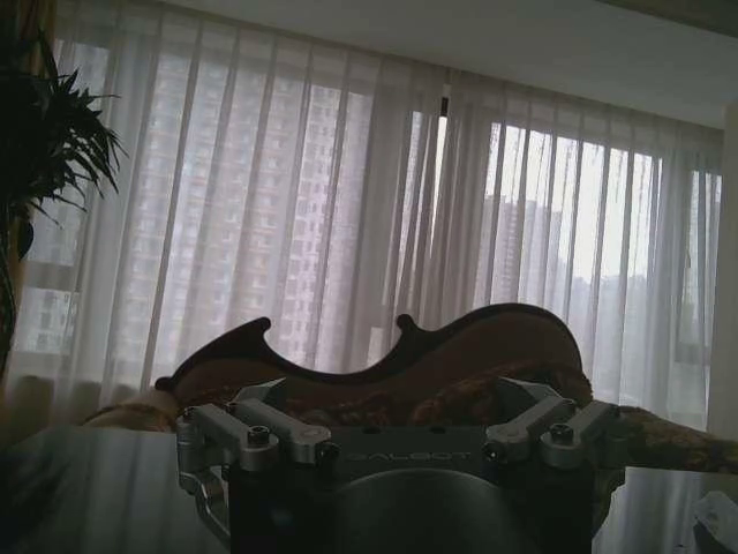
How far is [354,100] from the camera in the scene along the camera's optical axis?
2.36 metres

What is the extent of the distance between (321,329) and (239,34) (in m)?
1.53

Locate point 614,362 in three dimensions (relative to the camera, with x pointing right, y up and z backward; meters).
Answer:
(1.393, -0.468, -2.563)

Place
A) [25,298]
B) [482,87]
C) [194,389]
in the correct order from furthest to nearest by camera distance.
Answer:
1. [482,87]
2. [25,298]
3. [194,389]

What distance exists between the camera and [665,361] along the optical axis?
2640 mm

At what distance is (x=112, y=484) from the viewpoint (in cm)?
36.4

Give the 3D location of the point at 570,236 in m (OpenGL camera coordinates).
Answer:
(1.141, 0.255, -2.567)

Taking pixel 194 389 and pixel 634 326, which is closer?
pixel 194 389

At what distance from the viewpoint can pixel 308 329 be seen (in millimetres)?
2252

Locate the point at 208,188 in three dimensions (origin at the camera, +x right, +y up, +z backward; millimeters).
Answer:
(-782, 447, -2196)

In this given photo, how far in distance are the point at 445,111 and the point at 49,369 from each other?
234.5 cm

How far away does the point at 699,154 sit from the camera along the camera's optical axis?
2.75m

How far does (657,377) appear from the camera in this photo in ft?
8.62

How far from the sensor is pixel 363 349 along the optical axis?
7.547ft

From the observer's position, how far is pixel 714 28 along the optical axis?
1720 mm

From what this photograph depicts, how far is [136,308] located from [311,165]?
1.09 meters

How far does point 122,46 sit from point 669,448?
273.3 cm

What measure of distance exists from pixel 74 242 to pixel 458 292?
6.186ft

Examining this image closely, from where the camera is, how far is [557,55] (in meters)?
2.04

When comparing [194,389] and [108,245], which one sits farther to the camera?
[108,245]

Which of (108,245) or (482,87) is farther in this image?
(482,87)

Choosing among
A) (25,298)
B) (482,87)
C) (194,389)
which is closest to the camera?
(194,389)

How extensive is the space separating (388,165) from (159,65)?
121.3cm
